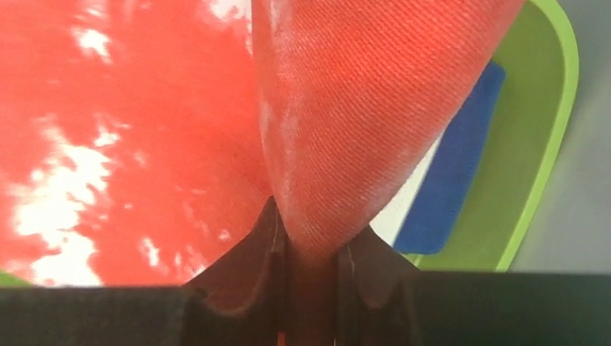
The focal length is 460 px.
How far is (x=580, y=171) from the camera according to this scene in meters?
0.248

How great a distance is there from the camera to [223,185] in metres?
0.207

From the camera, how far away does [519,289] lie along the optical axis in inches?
1.34

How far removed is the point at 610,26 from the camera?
23.9 centimetres

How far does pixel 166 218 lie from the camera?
220 millimetres

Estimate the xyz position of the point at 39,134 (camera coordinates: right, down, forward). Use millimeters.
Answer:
(-121, -18, 214)

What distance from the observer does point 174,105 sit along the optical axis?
8.17 inches

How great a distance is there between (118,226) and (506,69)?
233 millimetres

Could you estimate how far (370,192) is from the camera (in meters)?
0.099

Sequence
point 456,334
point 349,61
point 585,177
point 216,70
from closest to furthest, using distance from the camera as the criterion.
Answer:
point 456,334, point 349,61, point 216,70, point 585,177

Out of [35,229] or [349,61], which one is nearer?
[349,61]

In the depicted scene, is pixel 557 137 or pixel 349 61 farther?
pixel 557 137

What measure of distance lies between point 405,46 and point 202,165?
14.0cm

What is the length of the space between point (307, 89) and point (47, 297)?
7.0 centimetres

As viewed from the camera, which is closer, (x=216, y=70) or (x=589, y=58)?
(x=216, y=70)

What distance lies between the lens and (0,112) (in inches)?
8.27

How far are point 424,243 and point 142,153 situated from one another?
20.0 centimetres

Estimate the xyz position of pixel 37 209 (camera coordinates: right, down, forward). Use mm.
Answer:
(-125, 17, 220)

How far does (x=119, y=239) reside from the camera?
8.88 inches

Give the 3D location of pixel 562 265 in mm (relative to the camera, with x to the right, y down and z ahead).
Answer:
(143, 51, 253)

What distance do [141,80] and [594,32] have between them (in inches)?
9.57

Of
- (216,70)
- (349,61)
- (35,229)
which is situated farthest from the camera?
(35,229)

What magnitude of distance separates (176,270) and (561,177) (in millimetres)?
216
